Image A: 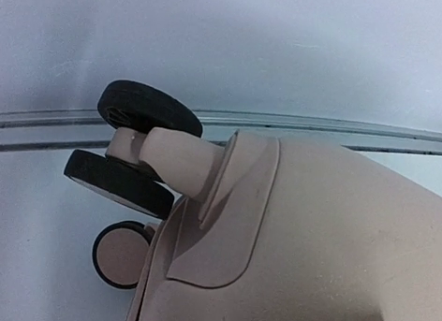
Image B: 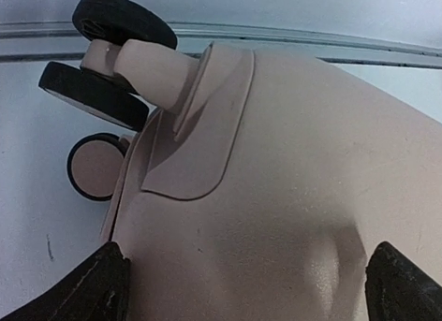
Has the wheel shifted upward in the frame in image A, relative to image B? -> no
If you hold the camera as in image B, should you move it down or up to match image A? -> up
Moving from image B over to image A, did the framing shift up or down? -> up
